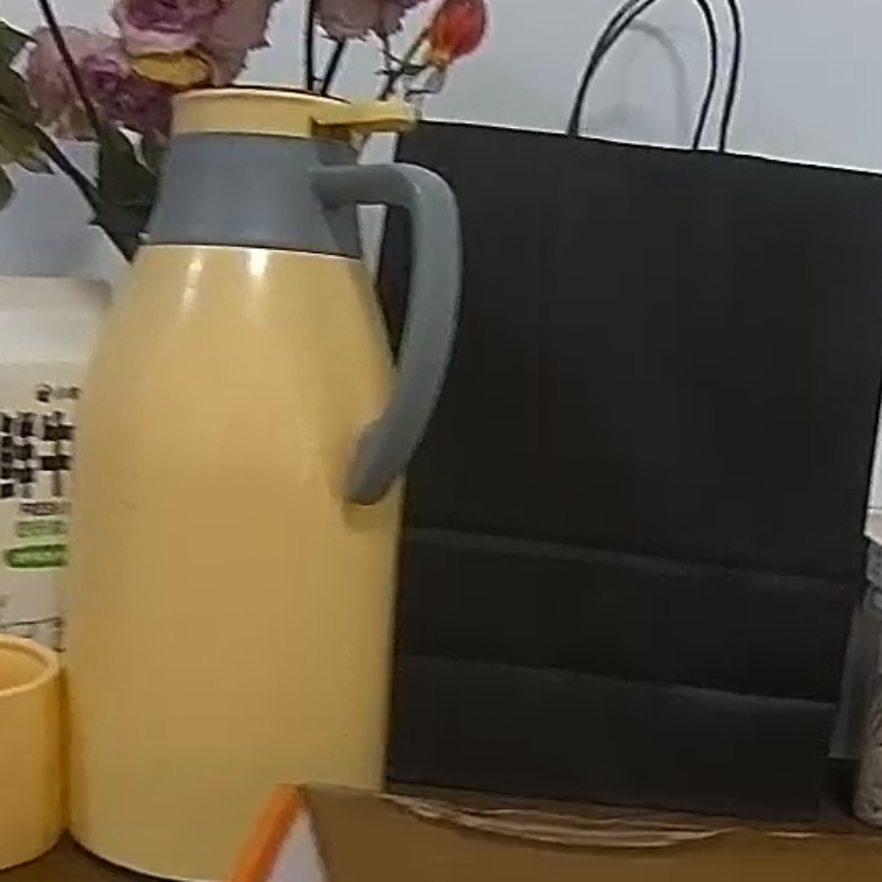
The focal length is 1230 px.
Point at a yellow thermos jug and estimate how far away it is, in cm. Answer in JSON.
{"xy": [249, 415], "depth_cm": 43.8}
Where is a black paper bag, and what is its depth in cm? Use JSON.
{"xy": [632, 550], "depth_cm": 59.7}
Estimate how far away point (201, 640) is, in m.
0.450
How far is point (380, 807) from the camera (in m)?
0.407
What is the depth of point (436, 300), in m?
0.428
